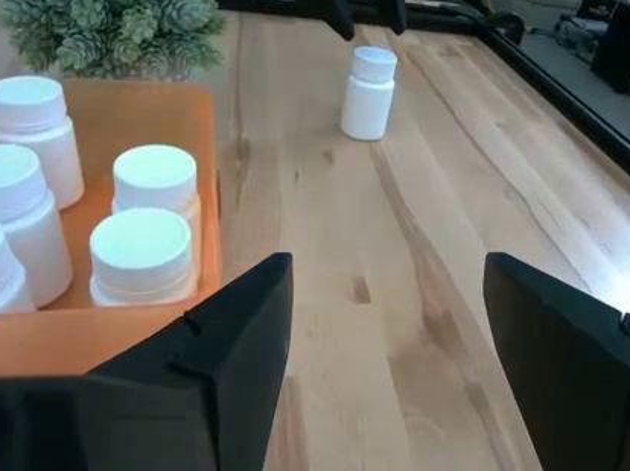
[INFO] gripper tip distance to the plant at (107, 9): 29.8 cm
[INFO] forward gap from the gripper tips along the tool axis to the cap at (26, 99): 16.2 cm
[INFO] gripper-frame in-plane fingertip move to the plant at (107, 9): left by 16.8 cm; up by 5.7 cm
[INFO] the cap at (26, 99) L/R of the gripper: left
